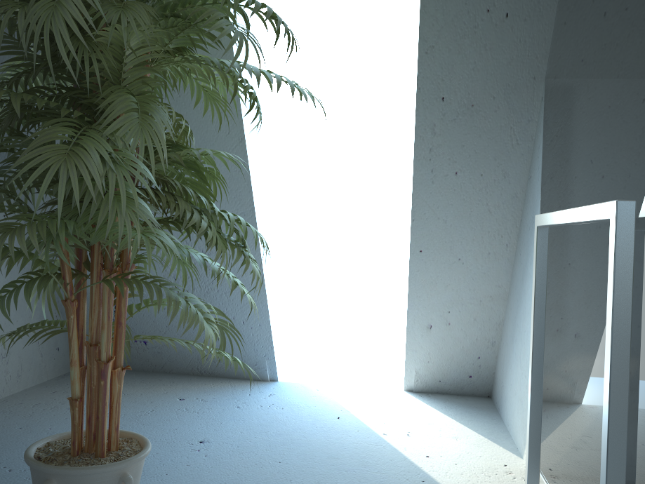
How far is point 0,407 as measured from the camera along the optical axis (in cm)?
266

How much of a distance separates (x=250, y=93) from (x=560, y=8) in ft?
3.55

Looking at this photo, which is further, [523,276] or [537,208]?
[523,276]

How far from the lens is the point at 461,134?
2331 millimetres

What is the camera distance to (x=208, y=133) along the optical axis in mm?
2472

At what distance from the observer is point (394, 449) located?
7.67ft

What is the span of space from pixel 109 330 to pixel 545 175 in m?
1.46

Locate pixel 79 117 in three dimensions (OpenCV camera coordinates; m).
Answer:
(-0.52, -0.27, 1.32)

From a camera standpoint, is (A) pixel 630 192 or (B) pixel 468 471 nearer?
(A) pixel 630 192

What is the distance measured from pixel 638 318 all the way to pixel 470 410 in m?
1.82

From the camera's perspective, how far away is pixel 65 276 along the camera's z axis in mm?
1404

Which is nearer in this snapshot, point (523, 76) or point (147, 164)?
point (147, 164)

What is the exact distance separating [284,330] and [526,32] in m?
2.02

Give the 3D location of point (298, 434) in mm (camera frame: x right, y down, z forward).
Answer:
(-94, 759, 2462)

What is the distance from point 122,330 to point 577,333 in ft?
3.80

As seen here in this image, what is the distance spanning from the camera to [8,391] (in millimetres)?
2831

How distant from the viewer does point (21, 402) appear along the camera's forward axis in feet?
9.00

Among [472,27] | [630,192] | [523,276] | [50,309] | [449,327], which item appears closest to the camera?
[630,192]

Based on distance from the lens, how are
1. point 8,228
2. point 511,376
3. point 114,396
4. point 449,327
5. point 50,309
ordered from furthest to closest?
point 449,327 > point 511,376 > point 50,309 > point 114,396 > point 8,228

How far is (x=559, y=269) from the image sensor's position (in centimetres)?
186

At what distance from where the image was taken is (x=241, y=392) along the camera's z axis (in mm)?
3071

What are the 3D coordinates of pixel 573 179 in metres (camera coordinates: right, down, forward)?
(0.70, -0.17, 1.73)

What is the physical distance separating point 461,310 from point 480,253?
1.10 feet
